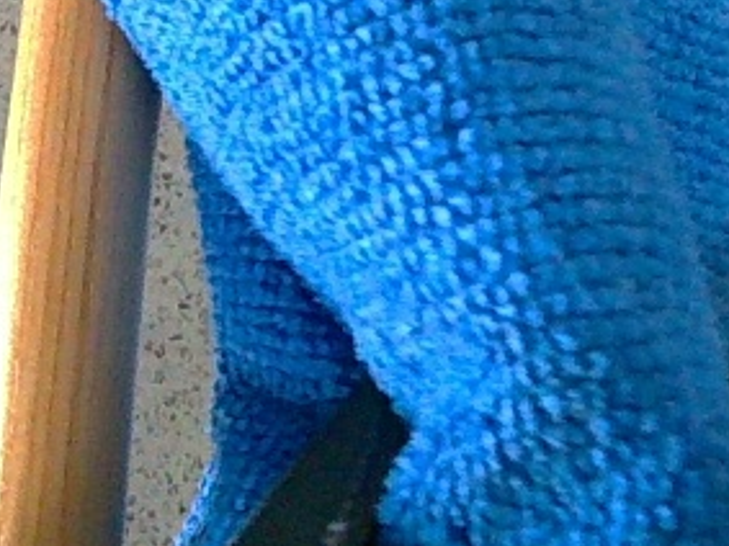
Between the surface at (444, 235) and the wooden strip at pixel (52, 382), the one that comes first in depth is the surface at (444, 235).
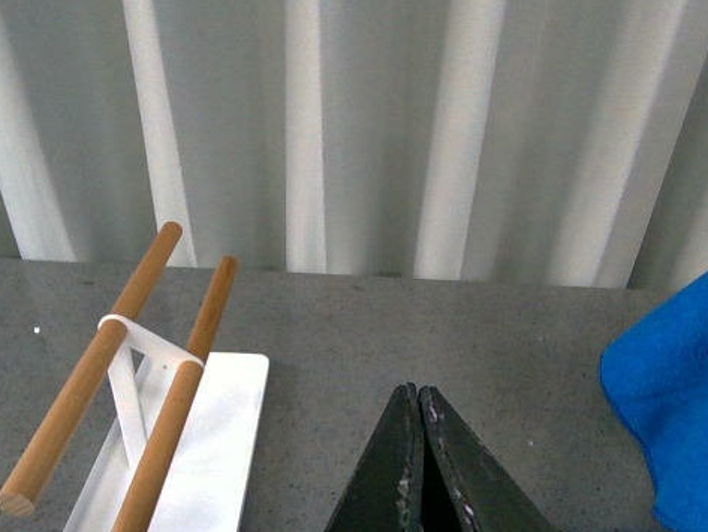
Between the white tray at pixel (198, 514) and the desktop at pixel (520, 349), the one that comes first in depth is the white tray.
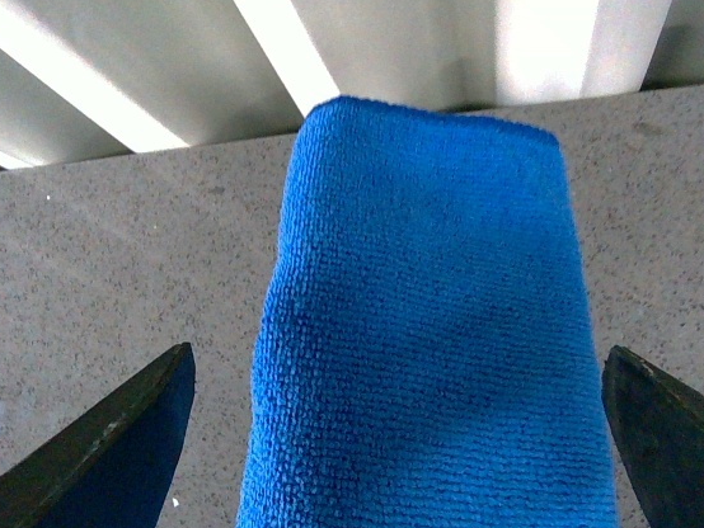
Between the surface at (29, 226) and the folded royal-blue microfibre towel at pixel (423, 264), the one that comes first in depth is the folded royal-blue microfibre towel at pixel (423, 264).
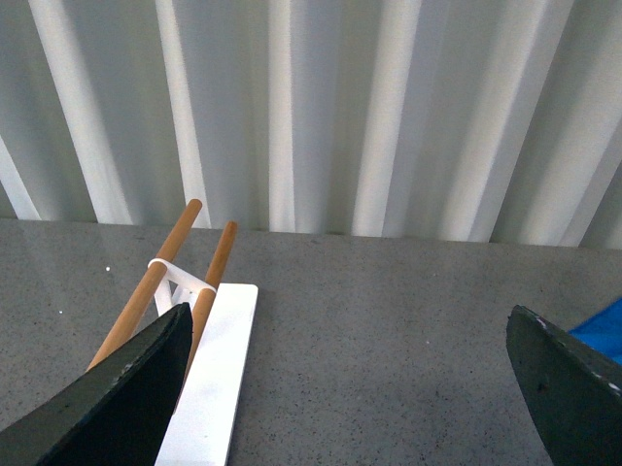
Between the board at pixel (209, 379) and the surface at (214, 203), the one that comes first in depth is the board at pixel (209, 379).
